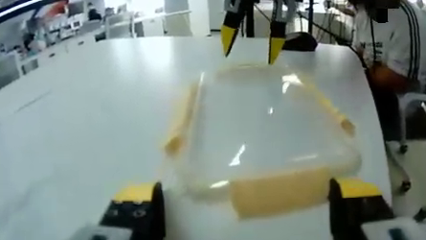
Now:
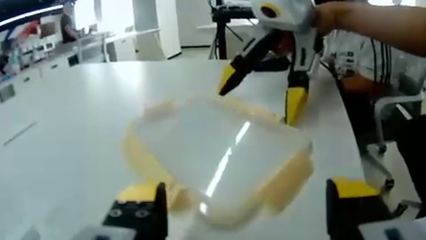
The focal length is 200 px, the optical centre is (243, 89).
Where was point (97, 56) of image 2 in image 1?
[124, 34]
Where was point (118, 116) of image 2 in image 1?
[136, 84]
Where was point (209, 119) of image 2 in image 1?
[227, 90]
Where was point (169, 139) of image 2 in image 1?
[184, 107]
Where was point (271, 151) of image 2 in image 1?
[287, 125]
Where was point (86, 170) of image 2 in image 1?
[95, 132]
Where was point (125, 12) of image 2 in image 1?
out of view
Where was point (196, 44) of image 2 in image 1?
hidden
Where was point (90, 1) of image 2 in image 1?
out of view
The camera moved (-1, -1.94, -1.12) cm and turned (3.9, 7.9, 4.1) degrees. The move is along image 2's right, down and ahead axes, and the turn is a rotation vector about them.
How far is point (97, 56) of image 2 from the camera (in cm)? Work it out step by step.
Match in image 1: (124, 34)
Lens distortion: too large to triangulate
Depth ≈ 229.8 cm
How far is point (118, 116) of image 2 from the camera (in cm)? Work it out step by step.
Match in image 1: (136, 84)
Lens distortion: too large to triangulate
Depth ≈ 29.3 cm
